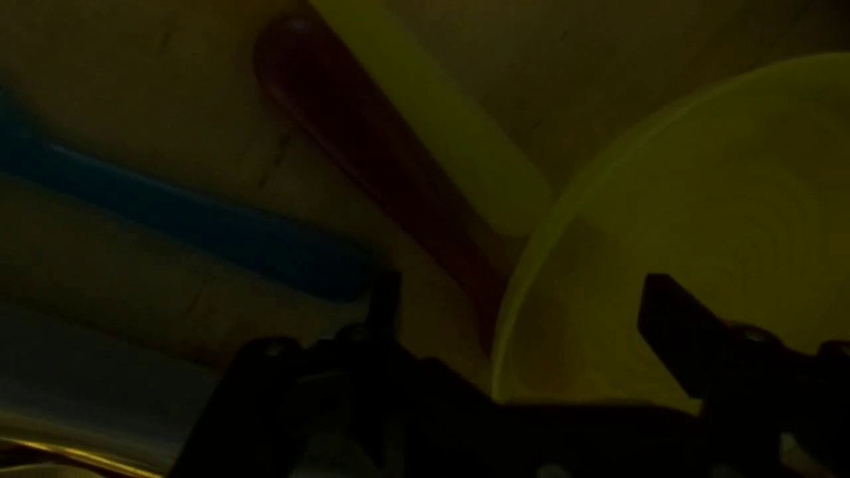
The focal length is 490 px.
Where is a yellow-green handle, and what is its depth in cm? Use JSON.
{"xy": [494, 174], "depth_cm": 14.8}
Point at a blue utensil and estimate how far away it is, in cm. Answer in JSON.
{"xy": [305, 257], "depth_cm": 14.7}
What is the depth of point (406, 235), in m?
0.153
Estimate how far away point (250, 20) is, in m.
0.116
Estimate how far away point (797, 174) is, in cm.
17.3
